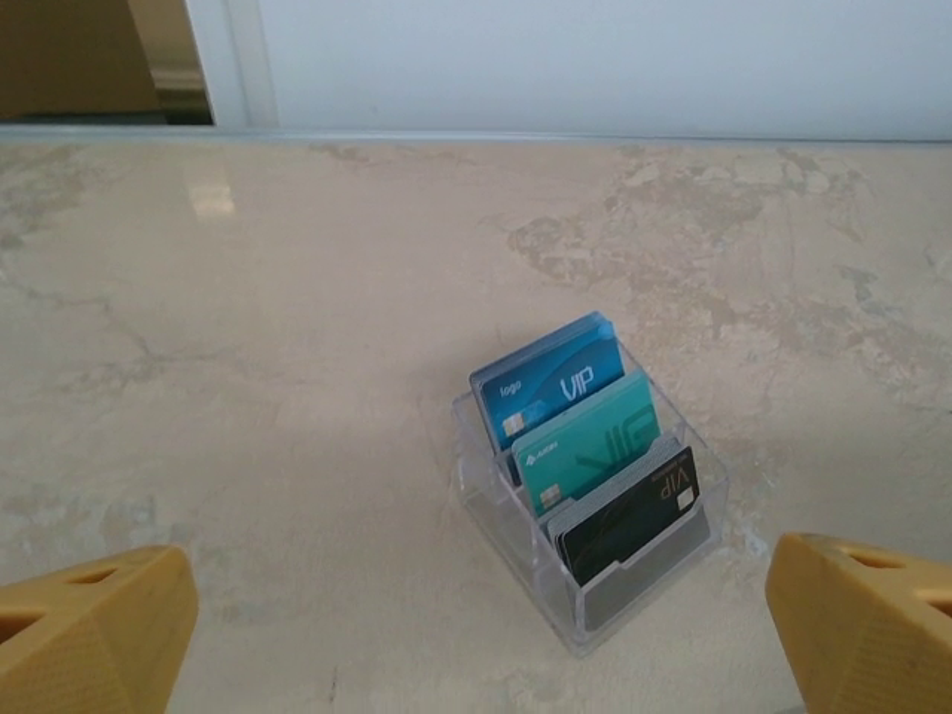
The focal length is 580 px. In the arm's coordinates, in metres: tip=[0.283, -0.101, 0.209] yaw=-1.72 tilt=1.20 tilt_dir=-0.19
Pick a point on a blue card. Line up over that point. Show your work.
Blue card: at (558, 384)
Where the gripper would land: below the picture
Offset right in the picture: about 0.056 m
Offset up in the picture: about 0.148 m
Picture right, in the arm's axes = (cos(yaw), sin(yaw)) = (cos(-1.72), sin(-1.72)) = (-0.149, -0.989)
Picture up, in the arm's axes = (-sin(yaw), cos(yaw)) = (0.989, -0.149)
Move = offset right * picture right + offset up * picture up = 0.056 * (-0.149, -0.989) + 0.148 * (0.989, -0.149) = (0.138, -0.077) m
Goal = tip + move = (0.283, -0.101) + (0.138, -0.077) = (0.421, -0.178) m
Distance to move = sqrt(0.138^2 + (-0.077)^2) = 0.158 m
Lined up before the move (within 0.02 m)? 0.158 >= 0.02, so no
